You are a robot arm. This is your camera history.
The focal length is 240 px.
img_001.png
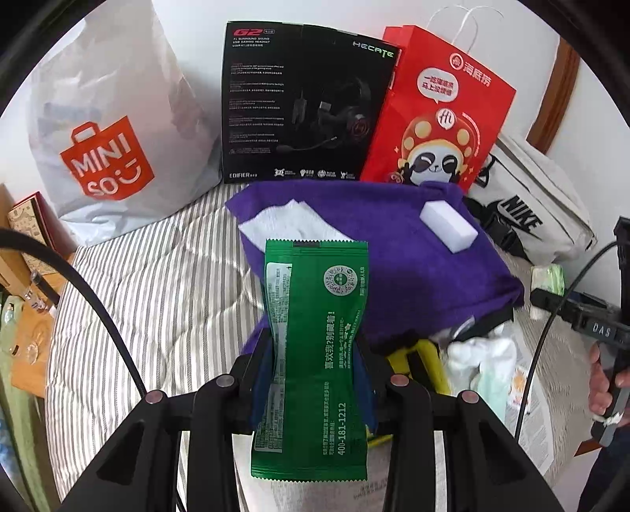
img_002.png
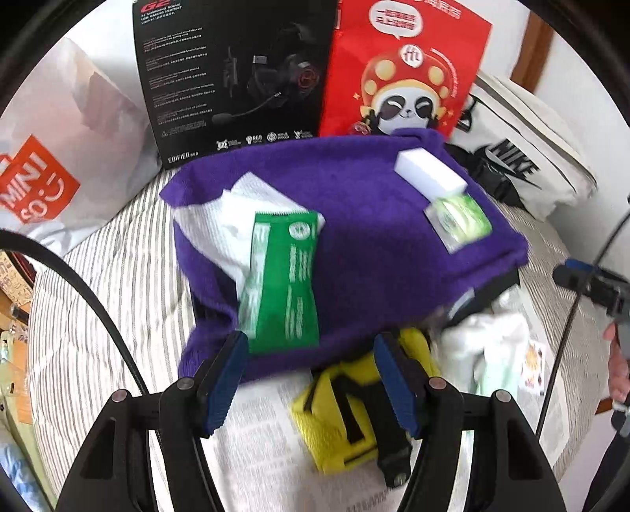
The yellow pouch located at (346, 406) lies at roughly 0.132 meters from the camera.
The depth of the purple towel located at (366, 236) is 0.216 meters.
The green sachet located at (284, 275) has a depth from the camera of 0.173 meters.
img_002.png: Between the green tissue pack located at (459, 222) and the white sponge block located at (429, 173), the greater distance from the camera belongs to the white sponge block.
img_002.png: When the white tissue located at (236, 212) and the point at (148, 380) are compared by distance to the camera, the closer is the point at (148, 380).
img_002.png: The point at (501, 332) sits 0.143 meters from the camera.
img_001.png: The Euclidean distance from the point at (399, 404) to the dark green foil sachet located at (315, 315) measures 0.059 meters.
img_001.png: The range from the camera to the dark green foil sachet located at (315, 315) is 0.114 meters.
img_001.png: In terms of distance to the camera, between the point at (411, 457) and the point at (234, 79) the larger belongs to the point at (234, 79).
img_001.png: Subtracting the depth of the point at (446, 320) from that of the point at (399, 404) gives -0.130 meters.
